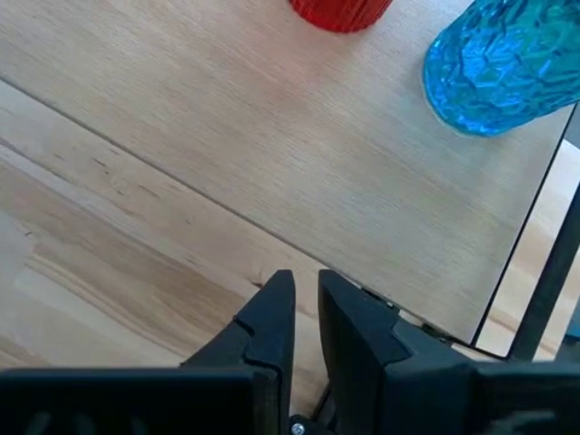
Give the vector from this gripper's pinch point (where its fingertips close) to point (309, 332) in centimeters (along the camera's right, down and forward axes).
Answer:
(1.1, 7.8, 22.1)

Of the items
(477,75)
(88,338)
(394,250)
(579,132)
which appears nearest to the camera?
(477,75)

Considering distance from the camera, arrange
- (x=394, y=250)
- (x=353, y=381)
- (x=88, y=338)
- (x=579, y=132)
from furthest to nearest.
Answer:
(x=579, y=132), (x=88, y=338), (x=394, y=250), (x=353, y=381)

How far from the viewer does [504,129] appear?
201 mm

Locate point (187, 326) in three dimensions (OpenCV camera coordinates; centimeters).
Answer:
(-8.2, 8.7, 31.0)

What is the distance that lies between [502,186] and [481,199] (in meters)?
0.014

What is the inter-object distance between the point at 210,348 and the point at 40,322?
291 mm

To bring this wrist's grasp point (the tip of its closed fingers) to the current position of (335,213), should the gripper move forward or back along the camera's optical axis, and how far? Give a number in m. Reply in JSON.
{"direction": "forward", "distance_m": 0.081}

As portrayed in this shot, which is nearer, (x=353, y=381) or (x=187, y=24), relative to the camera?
(x=353, y=381)

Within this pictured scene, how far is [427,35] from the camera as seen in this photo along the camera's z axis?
21.0cm

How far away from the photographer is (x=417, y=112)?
20.4 cm

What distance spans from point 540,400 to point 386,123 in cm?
17.8

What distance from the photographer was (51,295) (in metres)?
0.290

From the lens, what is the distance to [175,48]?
0.599 ft

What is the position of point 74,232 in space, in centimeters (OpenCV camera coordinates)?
(-16.9, 1.2, 29.7)

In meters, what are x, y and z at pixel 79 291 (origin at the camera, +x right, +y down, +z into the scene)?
(-0.163, 0.058, 0.294)

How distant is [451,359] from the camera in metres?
0.061

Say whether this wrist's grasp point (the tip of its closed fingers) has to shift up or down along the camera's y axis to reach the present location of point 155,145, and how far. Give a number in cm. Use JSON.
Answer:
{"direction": "up", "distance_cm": 5.1}

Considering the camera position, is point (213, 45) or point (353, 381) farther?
point (213, 45)

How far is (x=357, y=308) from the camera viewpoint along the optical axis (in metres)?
0.080

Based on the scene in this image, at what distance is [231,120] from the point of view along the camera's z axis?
0.185 m

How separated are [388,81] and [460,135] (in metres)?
0.047

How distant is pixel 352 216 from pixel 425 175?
0.045 m

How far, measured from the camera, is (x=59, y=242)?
294 millimetres

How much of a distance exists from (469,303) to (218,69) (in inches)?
6.69

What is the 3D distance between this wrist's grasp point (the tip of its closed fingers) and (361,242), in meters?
0.088

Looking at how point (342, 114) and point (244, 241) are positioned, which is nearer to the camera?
point (342, 114)
